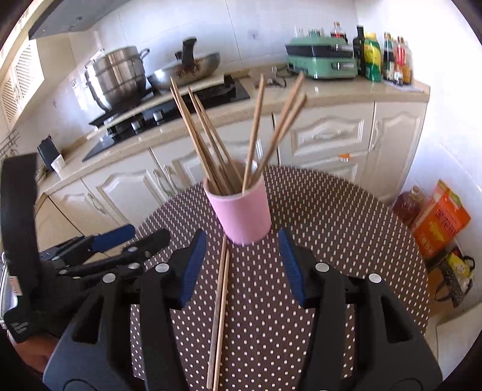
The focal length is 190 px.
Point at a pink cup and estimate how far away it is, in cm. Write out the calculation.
Position in the image: (243, 215)
Endpoints: (215, 213), (268, 204)
Size in pixels = √((268 − 215)² + (213 − 204)²) = 54 px
Physical size ≈ 7.3 cm
Depth = focal length × physical size ÷ size in pixels = 190 × 7.3 ÷ 54 = 25.7 cm
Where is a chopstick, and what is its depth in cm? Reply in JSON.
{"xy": [221, 268], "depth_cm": 25.5}
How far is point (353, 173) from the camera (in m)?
0.702
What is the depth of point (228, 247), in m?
0.284
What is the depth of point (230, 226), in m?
0.256
